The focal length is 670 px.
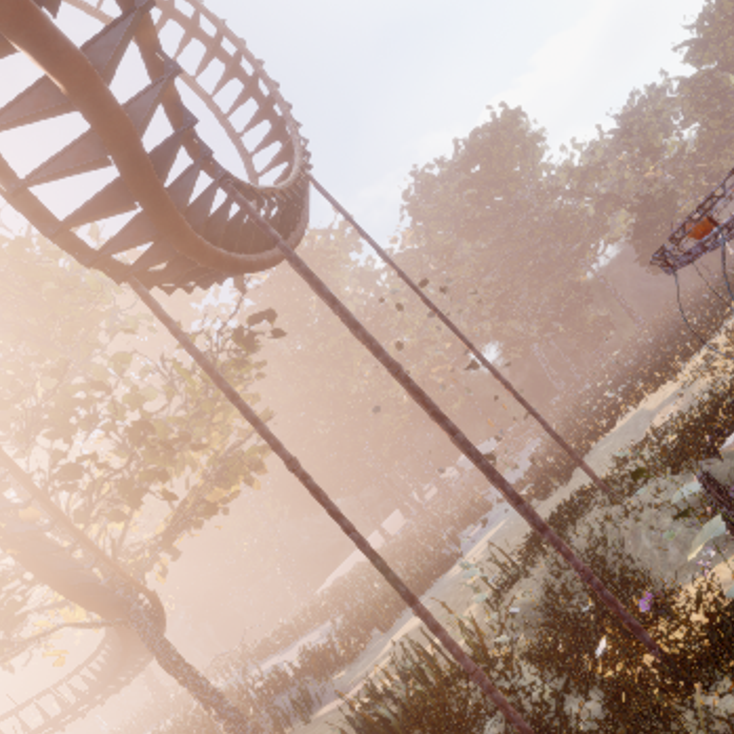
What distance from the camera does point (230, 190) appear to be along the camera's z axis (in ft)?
35.3

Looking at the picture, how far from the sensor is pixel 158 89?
775 centimetres

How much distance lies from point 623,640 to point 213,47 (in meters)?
20.2

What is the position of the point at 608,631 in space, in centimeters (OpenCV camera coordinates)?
(429, 465, 1141)

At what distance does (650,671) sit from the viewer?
8957 millimetres

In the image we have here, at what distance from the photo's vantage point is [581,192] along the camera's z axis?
193ft

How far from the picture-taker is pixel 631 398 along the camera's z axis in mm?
27372

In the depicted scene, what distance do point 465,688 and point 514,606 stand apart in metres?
4.26

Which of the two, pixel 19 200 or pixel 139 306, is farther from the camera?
pixel 139 306

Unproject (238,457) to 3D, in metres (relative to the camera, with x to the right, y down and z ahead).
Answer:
(-4.51, 3.29, 25.51)

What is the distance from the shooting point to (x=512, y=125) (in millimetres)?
64504

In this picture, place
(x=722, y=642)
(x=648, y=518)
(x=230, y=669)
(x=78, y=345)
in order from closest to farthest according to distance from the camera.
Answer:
(x=722, y=642) < (x=648, y=518) < (x=78, y=345) < (x=230, y=669)

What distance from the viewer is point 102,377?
24.4m

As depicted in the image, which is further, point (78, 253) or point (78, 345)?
point (78, 345)

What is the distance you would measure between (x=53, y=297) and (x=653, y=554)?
18075 mm

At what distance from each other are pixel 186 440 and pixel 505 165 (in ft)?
174

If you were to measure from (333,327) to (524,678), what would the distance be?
67805mm

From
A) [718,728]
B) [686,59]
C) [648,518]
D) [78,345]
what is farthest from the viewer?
[686,59]

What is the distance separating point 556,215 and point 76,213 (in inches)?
2287

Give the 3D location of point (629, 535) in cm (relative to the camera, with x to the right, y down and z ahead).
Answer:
(563, 357, 1372)

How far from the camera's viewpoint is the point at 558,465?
1074 inches

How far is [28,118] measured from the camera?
6695 millimetres
